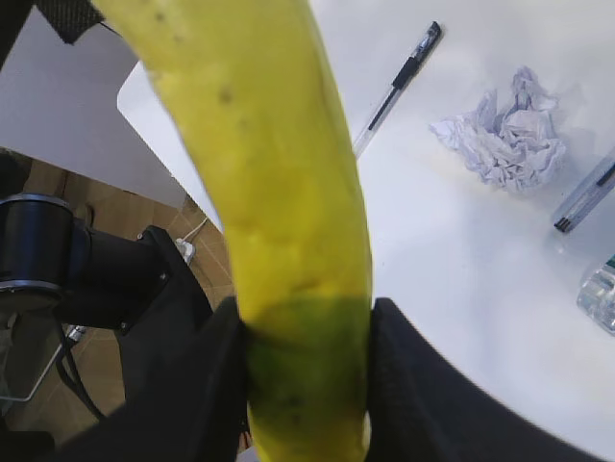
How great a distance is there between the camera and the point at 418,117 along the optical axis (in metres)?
0.43

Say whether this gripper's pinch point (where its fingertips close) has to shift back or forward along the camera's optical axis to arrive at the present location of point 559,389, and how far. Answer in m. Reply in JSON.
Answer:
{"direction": "forward", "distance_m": 0.193}

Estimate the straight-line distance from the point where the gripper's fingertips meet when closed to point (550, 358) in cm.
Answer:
27.0

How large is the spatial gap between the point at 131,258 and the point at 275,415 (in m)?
0.43

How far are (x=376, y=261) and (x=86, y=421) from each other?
1.86m

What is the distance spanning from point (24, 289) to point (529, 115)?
428 millimetres

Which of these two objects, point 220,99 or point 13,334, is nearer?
point 220,99

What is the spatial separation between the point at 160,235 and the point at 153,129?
0.20m

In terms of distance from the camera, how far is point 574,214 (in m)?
0.34

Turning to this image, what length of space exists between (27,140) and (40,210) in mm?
943

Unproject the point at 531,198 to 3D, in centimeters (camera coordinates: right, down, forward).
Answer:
(16.8, -1.1, 35.8)

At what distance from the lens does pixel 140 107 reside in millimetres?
711

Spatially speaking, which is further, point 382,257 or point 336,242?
point 382,257

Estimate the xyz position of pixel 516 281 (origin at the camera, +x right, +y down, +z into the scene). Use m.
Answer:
(0.151, 0.050, 0.347)

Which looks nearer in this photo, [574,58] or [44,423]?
[574,58]

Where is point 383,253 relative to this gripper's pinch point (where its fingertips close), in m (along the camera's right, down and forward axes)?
(0.066, 0.010, 0.292)

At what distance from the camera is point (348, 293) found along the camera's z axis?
9.4 centimetres

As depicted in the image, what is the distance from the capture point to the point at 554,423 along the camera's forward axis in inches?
12.20

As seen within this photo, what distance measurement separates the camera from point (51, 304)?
1.443 ft

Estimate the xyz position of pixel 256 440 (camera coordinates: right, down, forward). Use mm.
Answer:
(-13, 54, 112)

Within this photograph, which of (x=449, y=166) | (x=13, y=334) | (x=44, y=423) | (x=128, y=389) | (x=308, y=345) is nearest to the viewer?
(x=308, y=345)

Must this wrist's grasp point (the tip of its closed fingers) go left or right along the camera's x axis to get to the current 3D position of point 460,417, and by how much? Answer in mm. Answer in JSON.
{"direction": "right", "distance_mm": 23}

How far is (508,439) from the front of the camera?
6.3cm

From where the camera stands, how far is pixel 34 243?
16.48 inches

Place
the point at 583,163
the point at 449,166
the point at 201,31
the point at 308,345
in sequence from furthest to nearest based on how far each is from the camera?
the point at 449,166 → the point at 583,163 → the point at 308,345 → the point at 201,31

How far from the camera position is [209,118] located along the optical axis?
0.08 meters

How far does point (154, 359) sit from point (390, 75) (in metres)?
0.38
